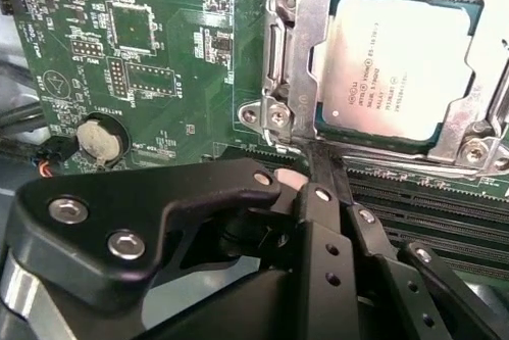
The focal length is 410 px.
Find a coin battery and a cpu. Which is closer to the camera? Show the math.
Coin battery: pixel (100, 139), depth ≈ 17.3 cm
Cpu: pixel (400, 59), depth ≈ 12.5 cm
Comparison: 12.5 < 17.3
Closer to the camera: cpu
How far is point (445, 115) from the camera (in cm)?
13.3
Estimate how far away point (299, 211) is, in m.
0.108
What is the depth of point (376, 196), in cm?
16.4
